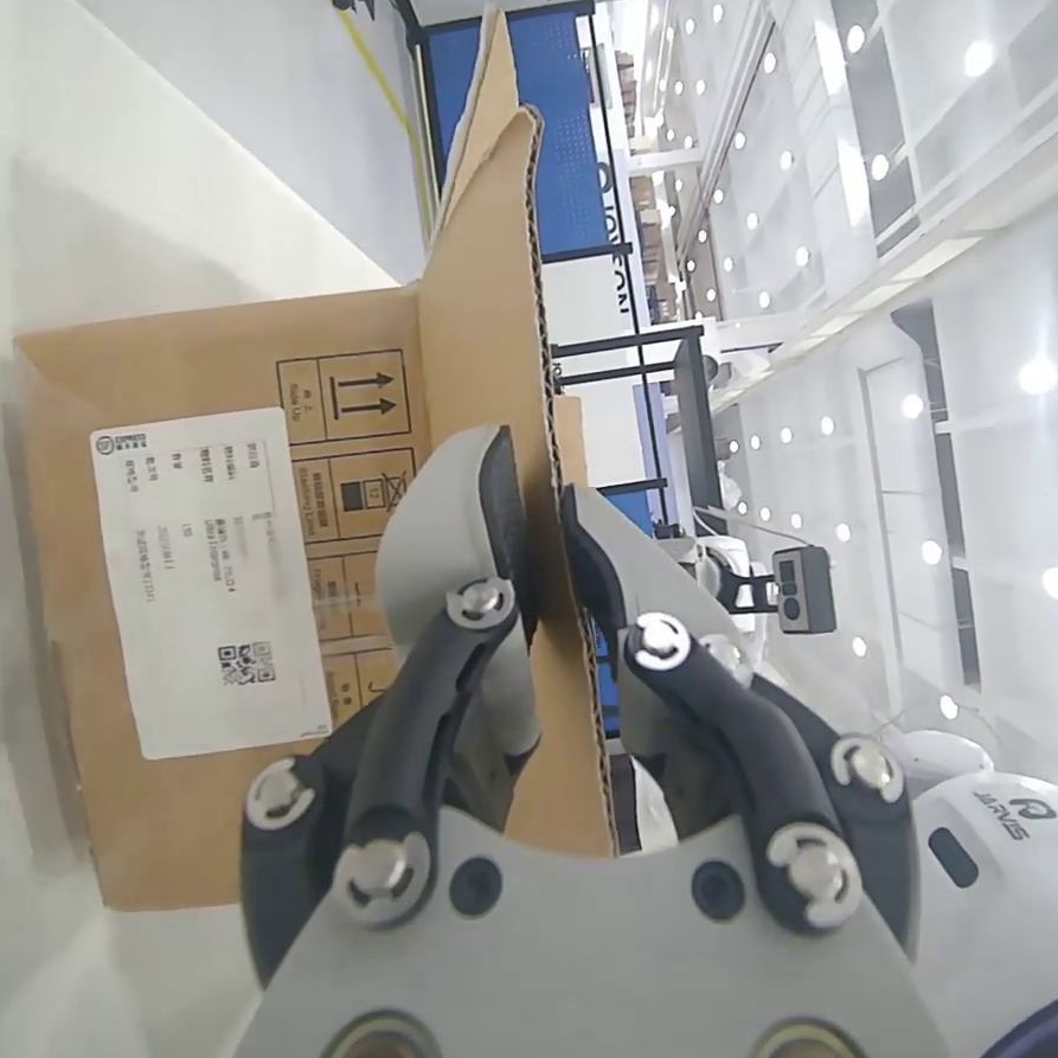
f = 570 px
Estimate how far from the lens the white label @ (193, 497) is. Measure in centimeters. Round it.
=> 21 cm.
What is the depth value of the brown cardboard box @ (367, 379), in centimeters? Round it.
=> 22 cm.
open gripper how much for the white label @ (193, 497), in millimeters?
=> 76 mm.
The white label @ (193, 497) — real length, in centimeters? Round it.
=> 13 cm.
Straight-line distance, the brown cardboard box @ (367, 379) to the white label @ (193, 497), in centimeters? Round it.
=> 8 cm.
